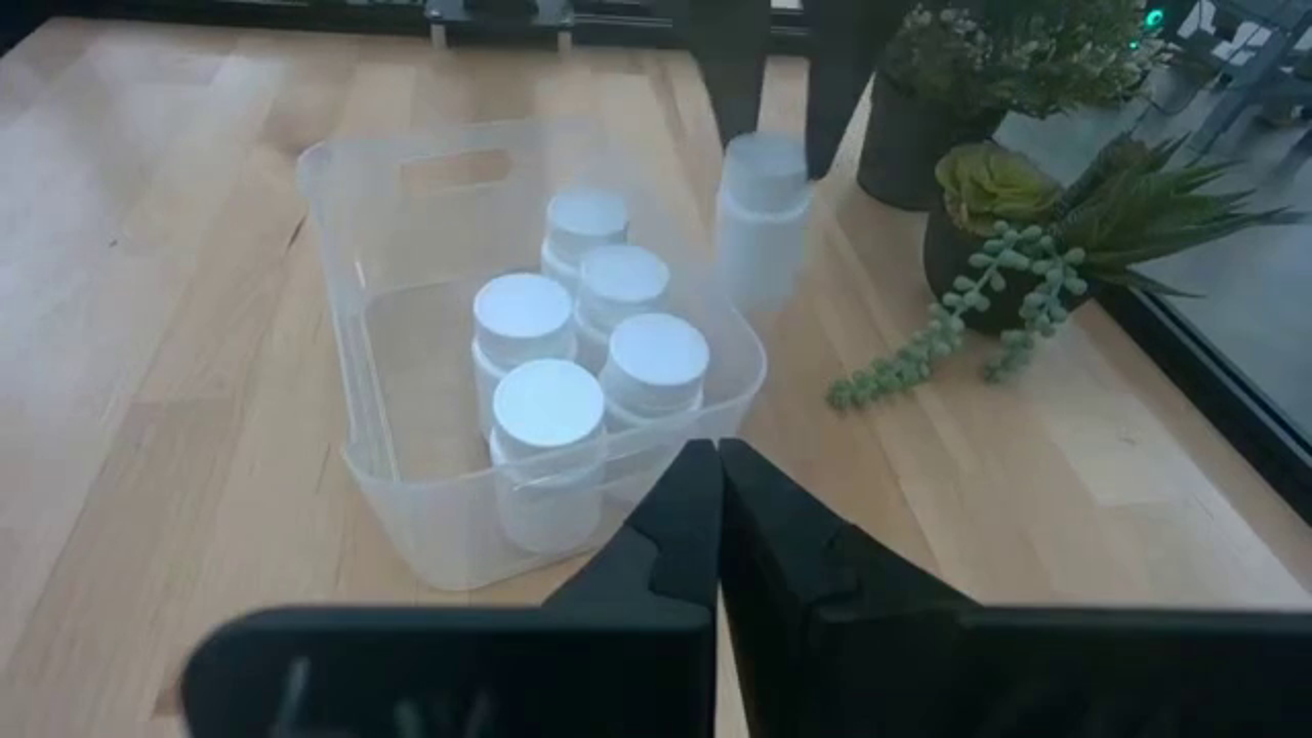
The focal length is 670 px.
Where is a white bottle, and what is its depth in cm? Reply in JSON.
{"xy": [548, 402], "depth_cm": 21.3}
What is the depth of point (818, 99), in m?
0.249
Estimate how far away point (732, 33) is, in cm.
26.2
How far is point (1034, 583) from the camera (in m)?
0.272
